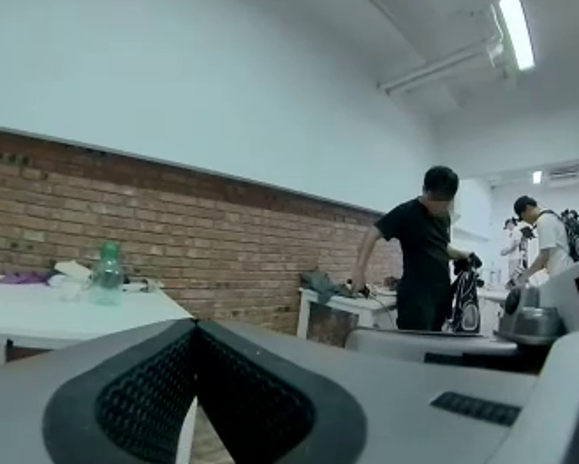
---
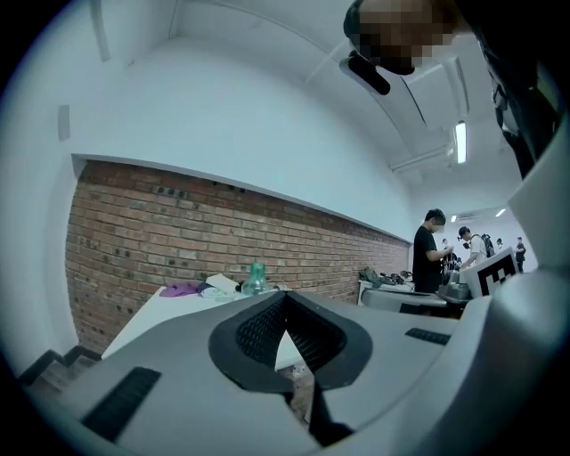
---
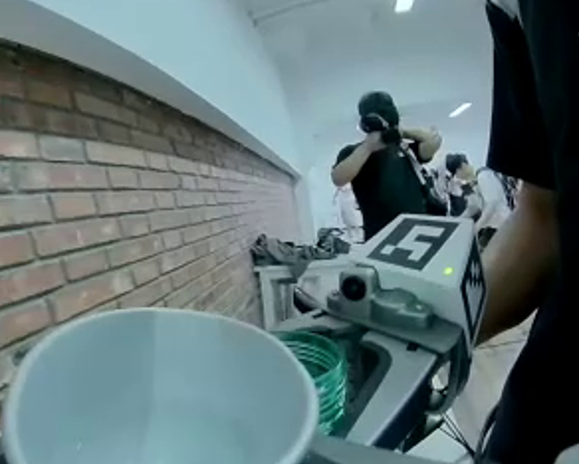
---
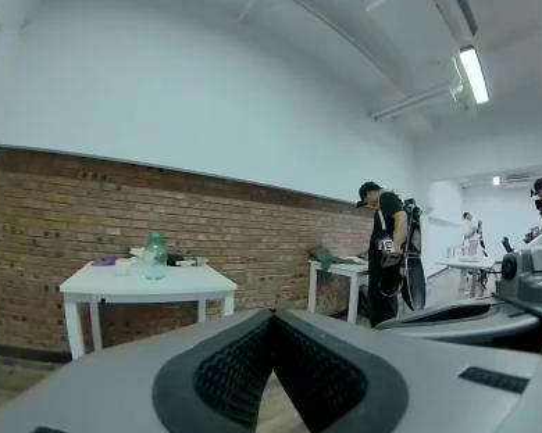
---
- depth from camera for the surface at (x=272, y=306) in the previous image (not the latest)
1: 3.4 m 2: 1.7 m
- 2
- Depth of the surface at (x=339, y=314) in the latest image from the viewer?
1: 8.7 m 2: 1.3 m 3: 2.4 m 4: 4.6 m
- 3
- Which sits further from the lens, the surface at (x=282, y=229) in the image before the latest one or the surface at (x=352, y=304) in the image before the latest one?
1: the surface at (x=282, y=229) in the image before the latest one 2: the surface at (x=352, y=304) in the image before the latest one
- 1
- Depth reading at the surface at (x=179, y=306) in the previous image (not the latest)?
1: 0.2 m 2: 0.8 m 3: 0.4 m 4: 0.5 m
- 2
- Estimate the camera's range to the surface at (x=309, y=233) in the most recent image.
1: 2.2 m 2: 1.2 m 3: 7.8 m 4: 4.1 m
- 1
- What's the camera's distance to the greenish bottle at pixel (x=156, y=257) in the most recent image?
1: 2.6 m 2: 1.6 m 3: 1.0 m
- 3
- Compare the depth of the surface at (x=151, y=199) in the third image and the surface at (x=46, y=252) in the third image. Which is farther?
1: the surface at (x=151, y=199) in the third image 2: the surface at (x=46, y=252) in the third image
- 1
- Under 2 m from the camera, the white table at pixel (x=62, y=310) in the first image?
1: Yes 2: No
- 1
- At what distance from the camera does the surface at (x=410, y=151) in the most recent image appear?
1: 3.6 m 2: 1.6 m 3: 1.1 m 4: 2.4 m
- 1
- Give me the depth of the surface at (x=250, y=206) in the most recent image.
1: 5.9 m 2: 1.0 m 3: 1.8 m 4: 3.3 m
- 3
